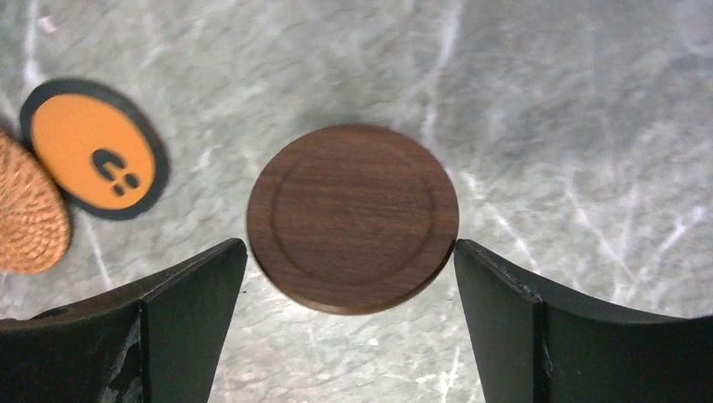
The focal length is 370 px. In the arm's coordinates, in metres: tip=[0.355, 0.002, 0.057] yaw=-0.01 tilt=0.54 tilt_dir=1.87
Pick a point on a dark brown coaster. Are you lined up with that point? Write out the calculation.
Dark brown coaster: at (352, 206)
Going straight down, the gripper lands at: (349, 245)
Gap right in the image ≈ 0.002 m
Gap up in the image ≈ 0.018 m
Image right, in the arm's axes = (cos(yaw), sin(yaw)) = (cos(-0.01), sin(-0.01)) = (1.000, -0.010)
Image up, in the arm's axes = (-sin(yaw), cos(yaw)) = (0.010, 1.000)
Move = gap right × image right + gap up × image up = 0.002 × (1.000, -0.010) + 0.018 × (0.010, 1.000) = (0.002, 0.018) m
New position = tip + move = (0.355, 0.002) + (0.002, 0.018) = (0.357, 0.020) m
Length of the move = √(0.002² + 0.018²) = 0.018 m
Lined up (within 0.02 m)? 0.018 < 0.02, so yes
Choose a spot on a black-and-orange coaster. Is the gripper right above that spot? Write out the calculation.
Black-and-orange coaster: at (90, 136)
Going straight down, the gripper lands at: (349, 245)
Gap right in the image ≈ -0.159 m
Gap up in the image ≈ 0.032 m
Image right, in the arm's axes = (cos(yaw), sin(yaw)) = (cos(-0.01), sin(-0.01)) = (1.000, -0.010)
Image up, in the arm's axes = (-sin(yaw), cos(yaw)) = (0.010, 1.000)
Move = gap right × image right + gap up × image up = -0.159 × (1.000, -0.010) + 0.032 × (0.010, 1.000) = (-0.159, 0.034) m
New position = tip + move = (0.355, 0.002) + (-0.159, 0.034) = (0.196, 0.036) m
Length of the move = √((-0.159)² + 0.034²) = 0.163 m
Lined up (within 0.02 m)? 0.163 ≥ 0.02, so no
